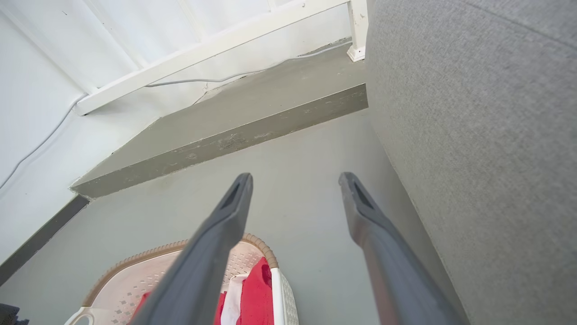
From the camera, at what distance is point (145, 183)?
0.70m

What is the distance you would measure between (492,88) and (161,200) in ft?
2.32

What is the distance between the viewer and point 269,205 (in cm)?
48.0

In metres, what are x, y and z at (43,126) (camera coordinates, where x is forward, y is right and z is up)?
(0.606, -0.712, 0.103)

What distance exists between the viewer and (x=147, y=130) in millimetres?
793

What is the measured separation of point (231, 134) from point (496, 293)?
0.57 m

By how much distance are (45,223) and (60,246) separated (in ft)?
0.36

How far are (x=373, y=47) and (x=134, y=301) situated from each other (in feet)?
1.61

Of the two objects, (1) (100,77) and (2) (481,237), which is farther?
(1) (100,77)

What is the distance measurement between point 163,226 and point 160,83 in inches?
16.94

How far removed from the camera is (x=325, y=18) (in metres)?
0.73

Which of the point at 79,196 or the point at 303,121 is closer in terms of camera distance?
the point at 303,121

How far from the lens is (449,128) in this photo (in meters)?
0.15

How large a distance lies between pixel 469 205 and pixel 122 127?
0.94 m

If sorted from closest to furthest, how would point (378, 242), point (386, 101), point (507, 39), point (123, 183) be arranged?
point (378, 242) → point (507, 39) → point (386, 101) → point (123, 183)

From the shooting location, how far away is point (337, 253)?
14.45 inches

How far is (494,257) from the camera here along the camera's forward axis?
5.10 inches

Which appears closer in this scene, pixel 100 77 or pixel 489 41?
pixel 489 41

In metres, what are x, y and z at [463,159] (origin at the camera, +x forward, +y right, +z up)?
(0.142, 0.115, 0.002)

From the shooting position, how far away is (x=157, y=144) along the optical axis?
686 mm

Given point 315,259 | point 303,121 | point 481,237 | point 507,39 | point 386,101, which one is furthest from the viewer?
point 303,121

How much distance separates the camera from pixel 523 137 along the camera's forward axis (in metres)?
0.10

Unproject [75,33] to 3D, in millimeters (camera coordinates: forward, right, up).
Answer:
(593, -605, 366)
